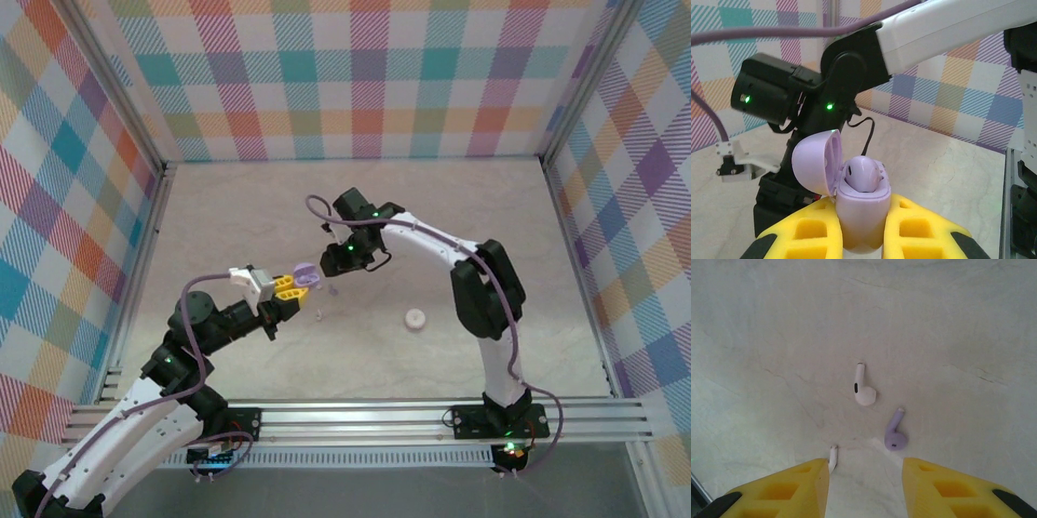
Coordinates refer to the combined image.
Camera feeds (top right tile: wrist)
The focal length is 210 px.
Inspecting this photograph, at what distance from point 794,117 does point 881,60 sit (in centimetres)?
11.5

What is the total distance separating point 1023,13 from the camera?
21.0 centimetres

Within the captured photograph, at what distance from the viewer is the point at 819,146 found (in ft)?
0.24

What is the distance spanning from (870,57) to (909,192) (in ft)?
1.19

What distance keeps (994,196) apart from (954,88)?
1.248ft

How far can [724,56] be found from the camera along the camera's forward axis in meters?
0.57

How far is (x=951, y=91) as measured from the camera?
0.73 m

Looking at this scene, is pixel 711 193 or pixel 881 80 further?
pixel 711 193

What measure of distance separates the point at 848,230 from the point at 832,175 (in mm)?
20

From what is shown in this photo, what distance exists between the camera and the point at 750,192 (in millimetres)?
449

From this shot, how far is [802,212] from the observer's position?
73mm

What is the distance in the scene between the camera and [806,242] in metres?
0.06

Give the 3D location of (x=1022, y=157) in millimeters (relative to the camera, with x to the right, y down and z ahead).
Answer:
(293, 49, 380)

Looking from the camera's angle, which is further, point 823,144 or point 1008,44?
point 1008,44

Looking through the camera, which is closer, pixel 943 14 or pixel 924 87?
pixel 943 14

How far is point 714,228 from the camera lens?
37.0 cm

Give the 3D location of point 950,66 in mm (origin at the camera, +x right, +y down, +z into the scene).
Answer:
(299, -211, 706)

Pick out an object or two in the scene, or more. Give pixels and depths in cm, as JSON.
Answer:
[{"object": "pale purple charging case", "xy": [859, 215], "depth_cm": 6.9}]
